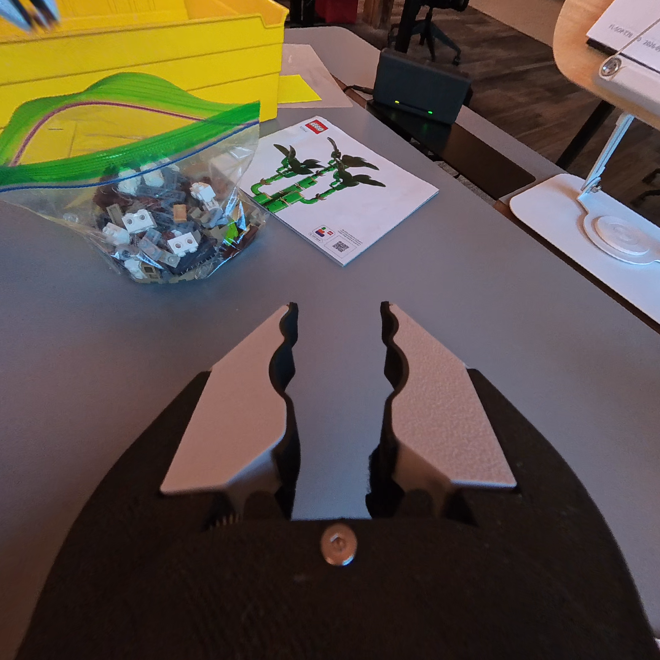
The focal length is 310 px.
(1) What's the length of the vector from the building booklet at 334,190 to the bag at 144,210? I need it in centimeters. Roughly is fine.
Solution: 19
(2) How far back from the lens is the grey table at 453,321? I need it in centimeters. Roughly is fine.
Solution: 26
(3) Depth reading at pixel 437,475? I need it in centimeters. Roughly is fine.
Solution: 6
(4) Please compare the bag at 144,210 and the building booklet at 334,190 and say which is nearer to the camera.
Solution: bag
(5) What's the distance from my viewpoint to pixel 612,220? I need it in centimeters. Roughly is fine.
Solution: 35
